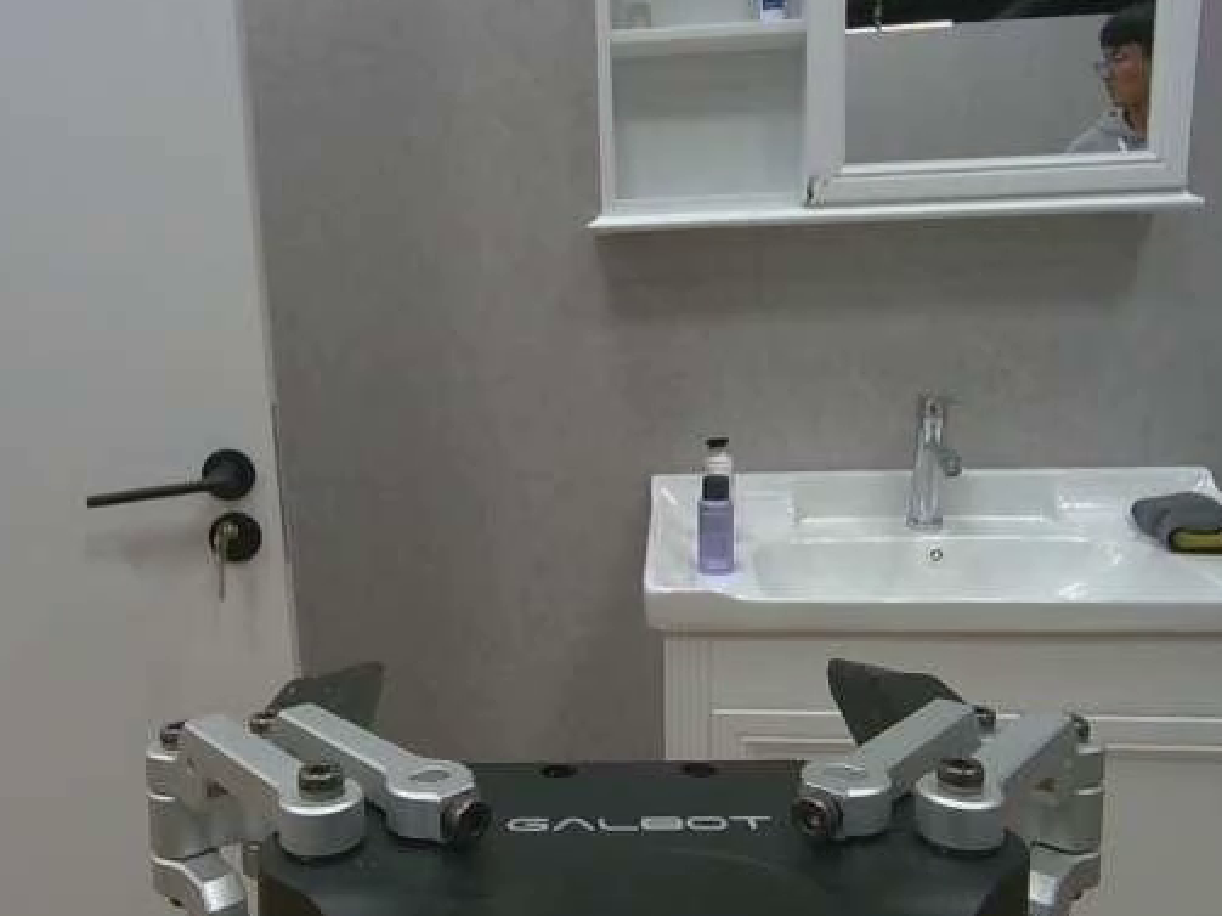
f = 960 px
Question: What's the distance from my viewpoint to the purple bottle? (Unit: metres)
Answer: 1.185 m

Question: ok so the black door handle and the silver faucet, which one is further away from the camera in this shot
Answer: The silver faucet

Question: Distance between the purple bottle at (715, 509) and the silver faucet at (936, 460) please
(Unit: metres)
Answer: 0.386 m

